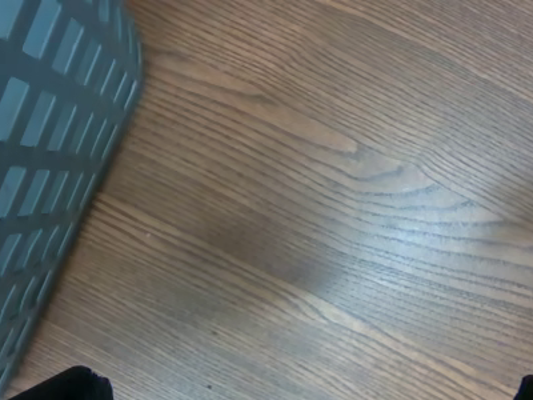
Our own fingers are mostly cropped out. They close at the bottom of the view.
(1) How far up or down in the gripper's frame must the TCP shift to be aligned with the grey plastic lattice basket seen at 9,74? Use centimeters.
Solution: 5.7 centimeters up
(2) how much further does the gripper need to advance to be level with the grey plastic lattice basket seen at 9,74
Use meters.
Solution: 0.106 meters
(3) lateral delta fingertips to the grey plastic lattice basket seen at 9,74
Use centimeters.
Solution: 11.5 centimeters left
